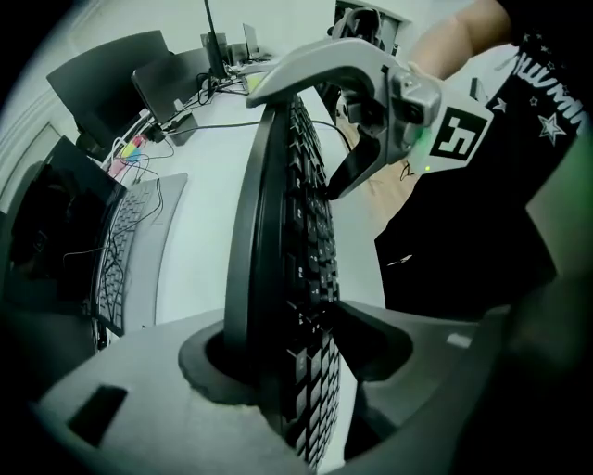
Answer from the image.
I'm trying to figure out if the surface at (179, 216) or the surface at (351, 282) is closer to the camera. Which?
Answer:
the surface at (351, 282)
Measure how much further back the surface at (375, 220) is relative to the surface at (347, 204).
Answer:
about 0.923 m
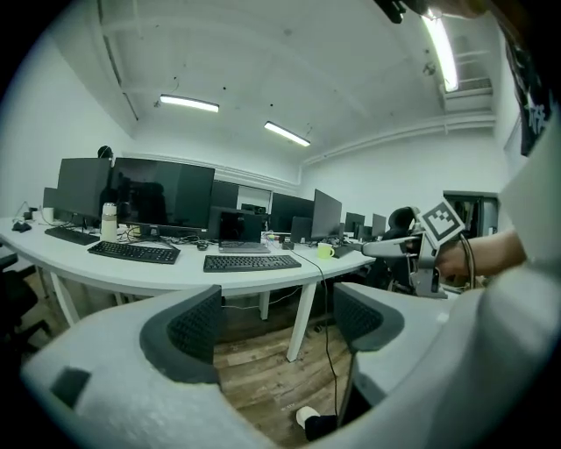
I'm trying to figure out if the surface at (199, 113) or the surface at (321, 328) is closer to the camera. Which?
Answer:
the surface at (321, 328)
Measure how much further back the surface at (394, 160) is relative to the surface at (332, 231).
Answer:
about 1.051 m
